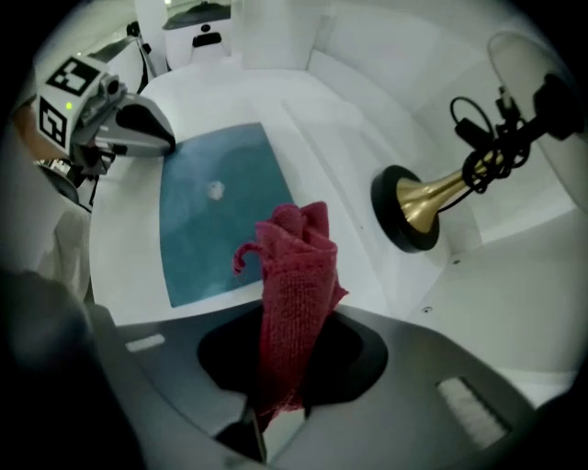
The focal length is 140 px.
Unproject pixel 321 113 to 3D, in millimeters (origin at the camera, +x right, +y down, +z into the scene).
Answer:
(45, -220, 208)

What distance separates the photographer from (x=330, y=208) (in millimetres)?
168

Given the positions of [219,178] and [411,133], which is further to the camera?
[411,133]

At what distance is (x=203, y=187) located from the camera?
0.137 metres

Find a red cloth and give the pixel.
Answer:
(294, 285)

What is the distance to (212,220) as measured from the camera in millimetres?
130

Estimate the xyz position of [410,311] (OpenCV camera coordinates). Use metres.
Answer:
(0.150, 0.106, 0.139)

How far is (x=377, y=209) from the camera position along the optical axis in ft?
0.536

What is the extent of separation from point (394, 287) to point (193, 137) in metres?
0.358

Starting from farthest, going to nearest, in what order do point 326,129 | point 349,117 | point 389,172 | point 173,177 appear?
point 349,117, point 326,129, point 389,172, point 173,177

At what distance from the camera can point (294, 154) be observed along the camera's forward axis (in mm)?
183

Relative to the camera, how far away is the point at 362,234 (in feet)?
0.528

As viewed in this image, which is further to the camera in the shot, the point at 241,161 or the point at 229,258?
the point at 241,161

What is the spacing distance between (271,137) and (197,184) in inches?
5.03

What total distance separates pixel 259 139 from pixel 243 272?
0.564 ft

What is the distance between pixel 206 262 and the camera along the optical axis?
0.119m

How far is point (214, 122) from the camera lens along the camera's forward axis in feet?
0.579

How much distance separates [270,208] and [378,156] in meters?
0.205
